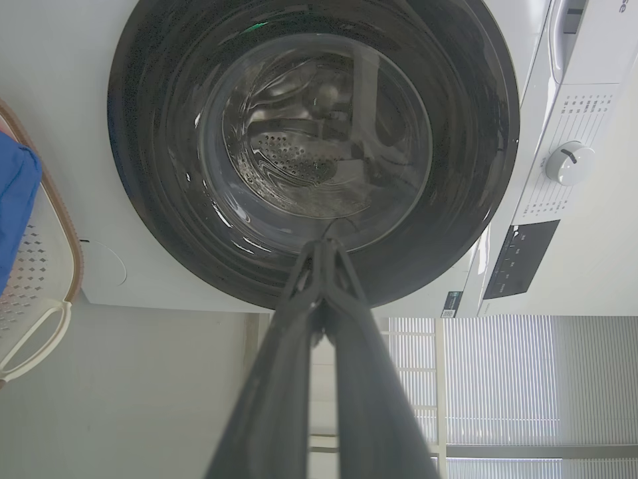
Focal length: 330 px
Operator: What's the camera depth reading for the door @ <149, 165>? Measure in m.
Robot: 0.42
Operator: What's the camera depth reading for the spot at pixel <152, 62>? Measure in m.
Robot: 0.35
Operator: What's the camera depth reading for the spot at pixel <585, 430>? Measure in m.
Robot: 1.76
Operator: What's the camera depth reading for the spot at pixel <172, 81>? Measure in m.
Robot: 0.36
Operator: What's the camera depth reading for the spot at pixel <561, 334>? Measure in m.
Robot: 1.83
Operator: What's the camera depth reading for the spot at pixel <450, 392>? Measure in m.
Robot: 1.89
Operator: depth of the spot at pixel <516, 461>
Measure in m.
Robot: 1.78
